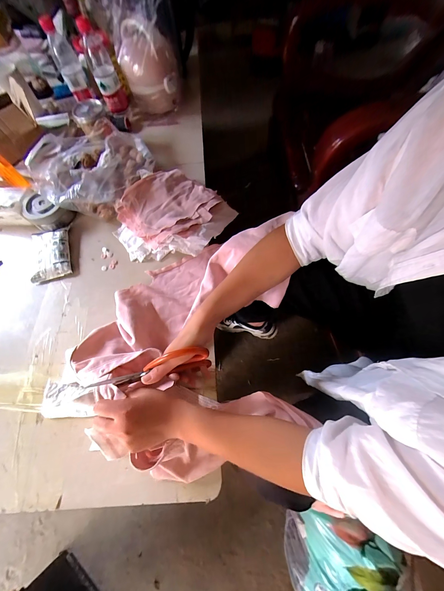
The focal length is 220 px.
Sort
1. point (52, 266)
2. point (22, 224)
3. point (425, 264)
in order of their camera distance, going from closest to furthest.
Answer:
1. point (425, 264)
2. point (52, 266)
3. point (22, 224)

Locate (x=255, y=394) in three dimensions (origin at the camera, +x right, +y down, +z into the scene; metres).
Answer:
(0.064, 0.191, 0.428)

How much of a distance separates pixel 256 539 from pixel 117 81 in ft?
4.640

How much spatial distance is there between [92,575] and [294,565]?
1.923ft

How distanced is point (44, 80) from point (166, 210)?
2.406 ft

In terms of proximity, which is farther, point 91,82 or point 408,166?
point 91,82

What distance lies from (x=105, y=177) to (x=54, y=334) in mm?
397

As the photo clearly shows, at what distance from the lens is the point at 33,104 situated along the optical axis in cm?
72.8

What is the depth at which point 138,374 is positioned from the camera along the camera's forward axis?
0.358 m

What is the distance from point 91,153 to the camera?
2.017 ft

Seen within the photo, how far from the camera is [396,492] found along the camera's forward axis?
20.6 cm

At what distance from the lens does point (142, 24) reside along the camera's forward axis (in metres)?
0.543

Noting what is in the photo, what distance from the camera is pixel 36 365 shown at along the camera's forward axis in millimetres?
460

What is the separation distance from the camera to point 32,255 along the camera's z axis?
54.6 centimetres

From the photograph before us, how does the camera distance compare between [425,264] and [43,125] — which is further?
[43,125]

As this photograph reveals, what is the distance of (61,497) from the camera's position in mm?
380

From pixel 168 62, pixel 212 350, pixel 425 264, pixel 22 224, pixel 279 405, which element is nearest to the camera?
pixel 425 264

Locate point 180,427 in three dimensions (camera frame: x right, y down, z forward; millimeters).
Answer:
(-61, 196, 330)

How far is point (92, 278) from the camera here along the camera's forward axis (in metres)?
0.532

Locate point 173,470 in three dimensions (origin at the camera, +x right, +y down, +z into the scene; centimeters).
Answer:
(-8.3, 29.6, 37.6)

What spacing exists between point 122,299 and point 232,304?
0.792ft

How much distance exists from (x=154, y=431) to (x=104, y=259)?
1.336 feet

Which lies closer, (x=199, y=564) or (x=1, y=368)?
(x=1, y=368)
